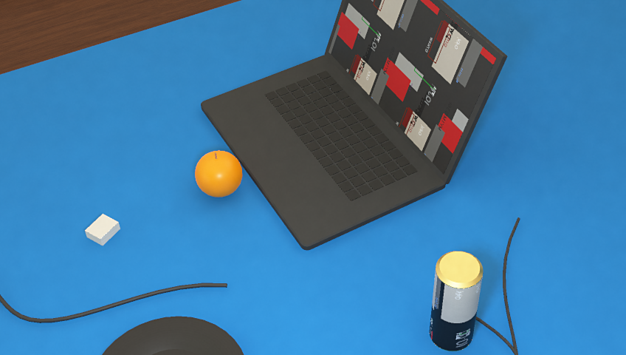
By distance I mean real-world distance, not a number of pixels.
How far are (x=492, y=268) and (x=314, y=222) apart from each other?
24.4cm

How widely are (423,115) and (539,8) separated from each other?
1.361 ft

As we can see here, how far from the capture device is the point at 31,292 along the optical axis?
1.184m

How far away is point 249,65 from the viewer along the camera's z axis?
1.492 m

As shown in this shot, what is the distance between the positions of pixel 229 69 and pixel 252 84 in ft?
0.224

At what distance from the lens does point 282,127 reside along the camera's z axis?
1.368 metres

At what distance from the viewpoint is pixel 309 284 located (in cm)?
117.7

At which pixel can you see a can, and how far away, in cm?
[455,300], 102.1 cm

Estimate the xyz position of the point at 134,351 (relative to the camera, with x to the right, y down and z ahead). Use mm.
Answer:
(-217, 212, 1103)

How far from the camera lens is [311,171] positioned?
1.301 meters

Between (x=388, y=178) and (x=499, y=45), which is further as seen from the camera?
(x=499, y=45)

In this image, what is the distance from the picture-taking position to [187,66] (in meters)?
1.497

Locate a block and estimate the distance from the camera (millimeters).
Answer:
[102,229], 1235 millimeters

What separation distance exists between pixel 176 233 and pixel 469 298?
432 millimetres

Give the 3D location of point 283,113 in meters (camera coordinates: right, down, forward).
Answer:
(-0.045, -0.098, 1.390)

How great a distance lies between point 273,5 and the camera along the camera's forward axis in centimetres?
160.6

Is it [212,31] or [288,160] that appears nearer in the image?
[288,160]

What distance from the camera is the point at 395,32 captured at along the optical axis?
1.331 metres
